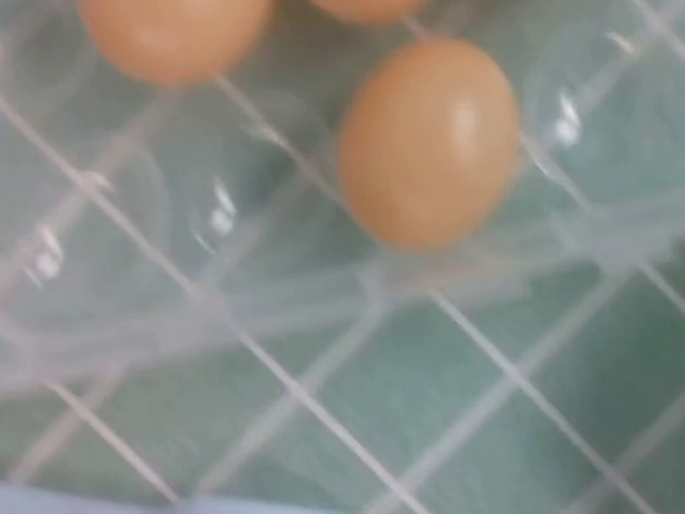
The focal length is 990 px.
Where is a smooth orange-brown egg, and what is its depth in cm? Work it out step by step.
Position in the image: (431, 131)
Edges: (357, 219), (502, 74)
Size in pixels = sqrt((502 - 357)**2 + (219 - 74)**2) = 205 px
Real size ~ 4.9 cm
Distance = focal length * real size / size in pixels = 990 * 4.9 / 205 = 23.7 cm
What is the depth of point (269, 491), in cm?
28.4
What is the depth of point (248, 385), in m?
0.282
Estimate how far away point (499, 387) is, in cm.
28.1
